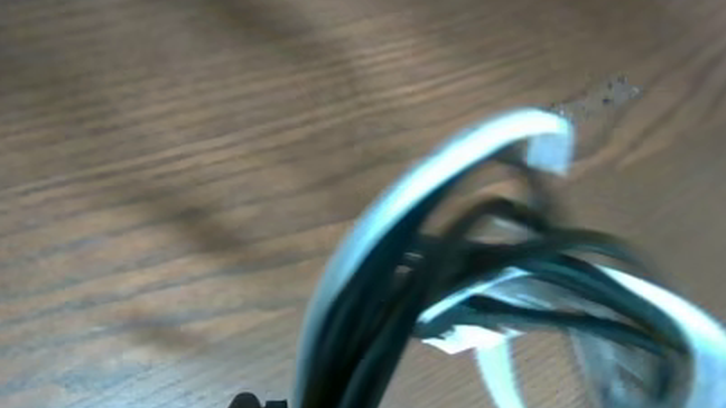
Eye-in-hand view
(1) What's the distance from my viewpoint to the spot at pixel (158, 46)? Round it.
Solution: 27 cm.
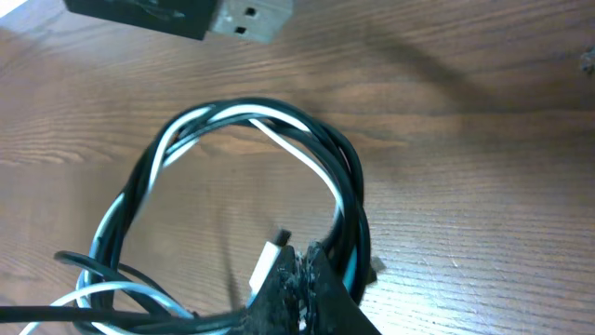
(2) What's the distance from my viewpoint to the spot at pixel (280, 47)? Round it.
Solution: 29 cm.
